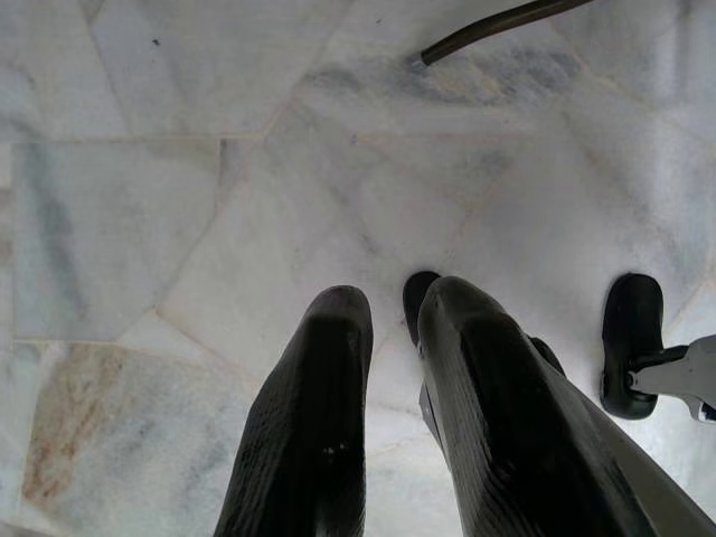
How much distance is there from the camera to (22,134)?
2.413 feet

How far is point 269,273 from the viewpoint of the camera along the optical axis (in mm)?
698

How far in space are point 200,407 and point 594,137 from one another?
72.0 centimetres

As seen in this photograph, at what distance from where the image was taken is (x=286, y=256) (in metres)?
0.695

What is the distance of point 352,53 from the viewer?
683 millimetres

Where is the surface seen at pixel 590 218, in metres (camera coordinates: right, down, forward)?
(0.326, -0.073, 0.651)

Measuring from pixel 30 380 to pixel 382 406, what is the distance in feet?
1.899

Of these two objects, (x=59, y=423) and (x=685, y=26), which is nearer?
(x=685, y=26)

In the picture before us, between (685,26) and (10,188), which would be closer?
(685,26)

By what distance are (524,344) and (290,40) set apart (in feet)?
2.365

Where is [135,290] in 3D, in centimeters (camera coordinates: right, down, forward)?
(-36.3, 3.3, 72.0)

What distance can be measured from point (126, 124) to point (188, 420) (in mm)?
480

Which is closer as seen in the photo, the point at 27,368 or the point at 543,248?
the point at 543,248

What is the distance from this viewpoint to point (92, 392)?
730 mm

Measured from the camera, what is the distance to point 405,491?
68.0 cm

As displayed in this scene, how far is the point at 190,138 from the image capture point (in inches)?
27.84

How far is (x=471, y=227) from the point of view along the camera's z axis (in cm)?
66.6

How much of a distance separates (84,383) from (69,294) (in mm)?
145

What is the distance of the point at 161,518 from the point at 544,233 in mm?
743

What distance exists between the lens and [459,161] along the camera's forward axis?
66.7cm

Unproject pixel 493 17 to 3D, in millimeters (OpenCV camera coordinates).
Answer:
(164, -318, 567)
